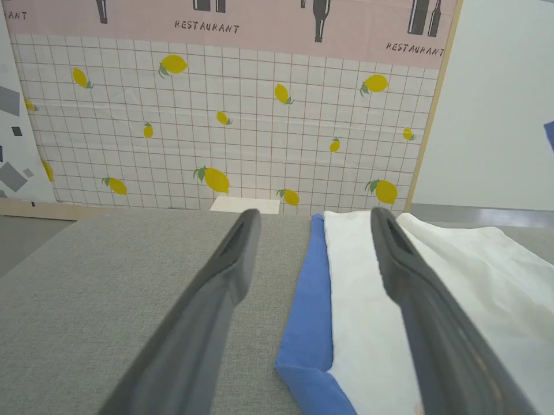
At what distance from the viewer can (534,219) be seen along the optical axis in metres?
1.16

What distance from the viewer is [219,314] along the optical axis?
7.4 centimetres

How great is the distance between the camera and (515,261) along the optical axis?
0.36 meters

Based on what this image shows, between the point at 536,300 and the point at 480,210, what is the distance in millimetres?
1072

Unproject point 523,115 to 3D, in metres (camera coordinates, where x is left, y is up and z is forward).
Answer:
(-0.939, 0.351, 0.951)

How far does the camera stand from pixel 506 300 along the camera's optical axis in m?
0.28

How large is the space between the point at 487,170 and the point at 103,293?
1.32 metres

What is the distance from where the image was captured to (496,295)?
0.29 metres

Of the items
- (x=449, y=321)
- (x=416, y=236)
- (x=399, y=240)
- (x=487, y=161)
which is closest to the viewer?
(x=449, y=321)

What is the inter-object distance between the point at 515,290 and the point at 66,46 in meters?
1.16

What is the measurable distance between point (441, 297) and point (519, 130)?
1.32 metres

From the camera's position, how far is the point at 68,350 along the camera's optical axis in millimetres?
259

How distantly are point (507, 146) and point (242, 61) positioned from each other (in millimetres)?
1054

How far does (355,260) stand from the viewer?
0.35m

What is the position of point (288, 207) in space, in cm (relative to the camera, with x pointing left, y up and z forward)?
(-4.5, 0.3, 101.9)

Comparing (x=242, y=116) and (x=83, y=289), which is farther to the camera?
(x=242, y=116)

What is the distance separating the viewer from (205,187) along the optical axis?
3.323ft

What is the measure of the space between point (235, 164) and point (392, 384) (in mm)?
827

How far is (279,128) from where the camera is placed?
88.9cm

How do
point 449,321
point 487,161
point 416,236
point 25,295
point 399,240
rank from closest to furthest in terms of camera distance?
point 449,321 → point 399,240 → point 25,295 → point 416,236 → point 487,161

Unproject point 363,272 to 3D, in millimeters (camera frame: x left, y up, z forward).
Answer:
(-104, -78, 332)

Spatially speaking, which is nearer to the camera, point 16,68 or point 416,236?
point 416,236

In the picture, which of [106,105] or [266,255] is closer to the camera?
[266,255]
